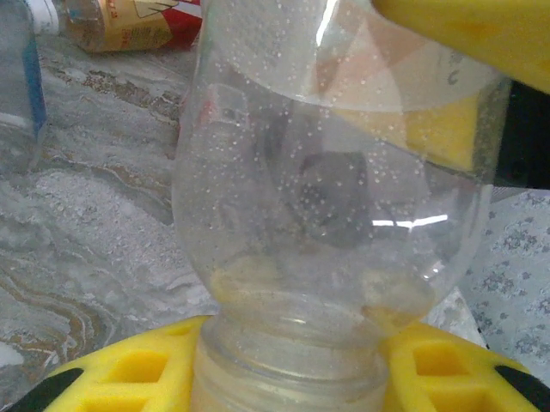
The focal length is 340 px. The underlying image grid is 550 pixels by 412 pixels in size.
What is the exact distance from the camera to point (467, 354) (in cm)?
6.6

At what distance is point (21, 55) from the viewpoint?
0.904 feet

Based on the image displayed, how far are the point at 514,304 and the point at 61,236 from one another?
0.689 meters

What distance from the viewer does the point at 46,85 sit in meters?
0.280

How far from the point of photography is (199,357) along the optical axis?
0.067 metres

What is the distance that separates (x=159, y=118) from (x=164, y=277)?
0.162m

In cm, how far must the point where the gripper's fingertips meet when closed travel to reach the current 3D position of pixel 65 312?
19.7

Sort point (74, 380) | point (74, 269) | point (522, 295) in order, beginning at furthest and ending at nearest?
point (522, 295), point (74, 269), point (74, 380)

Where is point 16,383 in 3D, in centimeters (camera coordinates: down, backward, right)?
(10.3, -19.5, -15.3)

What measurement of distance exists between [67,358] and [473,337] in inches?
22.18

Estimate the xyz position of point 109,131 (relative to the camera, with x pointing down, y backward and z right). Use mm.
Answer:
(-67, -298, -151)

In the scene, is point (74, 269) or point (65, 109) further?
point (65, 109)

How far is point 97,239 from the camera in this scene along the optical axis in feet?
0.835

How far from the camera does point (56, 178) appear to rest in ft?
0.835

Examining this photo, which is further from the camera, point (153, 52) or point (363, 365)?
point (153, 52)

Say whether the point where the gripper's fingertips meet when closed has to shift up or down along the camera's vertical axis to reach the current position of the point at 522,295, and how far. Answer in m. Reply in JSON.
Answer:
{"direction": "down", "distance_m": 0.120}

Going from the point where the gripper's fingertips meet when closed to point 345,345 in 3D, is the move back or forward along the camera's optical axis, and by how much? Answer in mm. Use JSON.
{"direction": "back", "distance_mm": 29}

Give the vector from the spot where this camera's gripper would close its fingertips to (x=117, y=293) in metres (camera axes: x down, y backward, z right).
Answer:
(0.029, -0.155, -0.121)

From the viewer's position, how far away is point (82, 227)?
252 mm

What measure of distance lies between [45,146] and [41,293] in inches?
4.52

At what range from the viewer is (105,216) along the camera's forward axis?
0.265m

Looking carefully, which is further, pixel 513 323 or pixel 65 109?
pixel 513 323

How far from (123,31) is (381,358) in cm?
33.7

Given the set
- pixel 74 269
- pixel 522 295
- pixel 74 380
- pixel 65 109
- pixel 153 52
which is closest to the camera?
pixel 74 380

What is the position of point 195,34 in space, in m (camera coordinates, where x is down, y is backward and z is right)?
(-0.193, -0.376, -0.094)

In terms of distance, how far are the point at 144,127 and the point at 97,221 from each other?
0.108 m

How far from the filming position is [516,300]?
0.588 m
